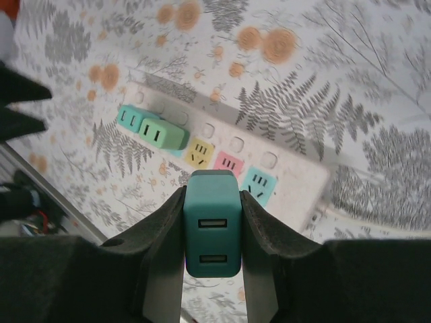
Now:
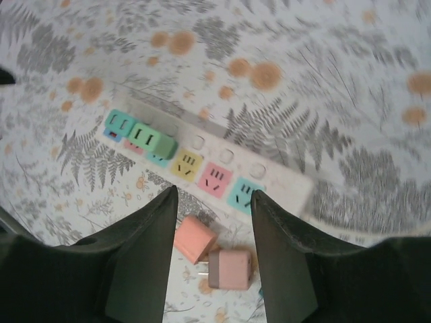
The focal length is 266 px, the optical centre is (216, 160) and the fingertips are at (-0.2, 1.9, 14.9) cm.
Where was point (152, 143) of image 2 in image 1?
[160, 140]
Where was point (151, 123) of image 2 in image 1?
[163, 112]
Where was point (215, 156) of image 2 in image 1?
[225, 145]
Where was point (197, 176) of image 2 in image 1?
[210, 166]
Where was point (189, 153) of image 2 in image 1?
[201, 141]
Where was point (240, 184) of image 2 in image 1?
[252, 174]
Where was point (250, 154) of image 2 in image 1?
[261, 142]
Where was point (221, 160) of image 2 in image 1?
[231, 149]
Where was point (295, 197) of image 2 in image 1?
[308, 188]
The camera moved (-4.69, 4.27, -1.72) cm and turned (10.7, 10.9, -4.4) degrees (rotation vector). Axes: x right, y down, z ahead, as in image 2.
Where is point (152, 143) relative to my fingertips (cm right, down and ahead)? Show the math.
In image 1: (160, 140)
Lens distortion: small
With the camera's turn undone = (160, 140) rotated by (-10.7, -10.9, 4.4) degrees = (104, 184)
Shift in x = 104 - 152 = -48 px
Pixels from centre = 104 - 216 = -112 px
Depth = (focal length * move right - pixels from centre * move ahead) / shift = (266 * (-4.69) - (-112) * (-1.72)) / (-48) = (-1247.54 - 192.64) / (-48) = -1440.18 / (-48) = 30.0 cm
Right of the camera = (x - centre x) * depth / focal length = (152 - 216) * 30.0 / 266 = -7.2 cm
Down from the camera = (y - centre y) * depth / focal length = (143 - 160) * 30.0 / 266 = -1.9 cm
Offset = (right, down, depth) - fingertips = (-7.2, -1.9, 30.0) - (-0.2, 1.9, 14.9) = (-7.0, -3.8, 15.1) cm
Between the fingers? no
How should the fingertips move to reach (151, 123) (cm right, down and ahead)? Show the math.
In image 1: (163, 112)
Lens distortion: small
With the camera's turn undone = (163, 112) rotated by (-10.7, -10.9, 4.4) degrees = (111, 155)
Shift in x = 111 - 151 = -40 px
Pixels from centre = 111 - 216 = -105 px
Depth = (focal length * move right - pixels from centre * move ahead) / shift = (266 * (-4.69) - (-105) * (-1.72)) / (-40) = (-1247.54 - 180.6) / (-40) = -1428.14 / (-40) = 35.7 cm
Right of the camera = (x - centre x) * depth / focal length = (151 - 216) * 35.7 / 266 = -8.7 cm
Down from the camera = (y - centre y) * depth / focal length = (123 - 160) * 35.7 / 266 = -5.0 cm
Offset = (right, down, depth) - fingertips = (-8.7, -5.0, 35.7) - (-0.2, 1.9, 14.9) = (-8.5, -6.9, 20.8) cm
Between the fingers? no
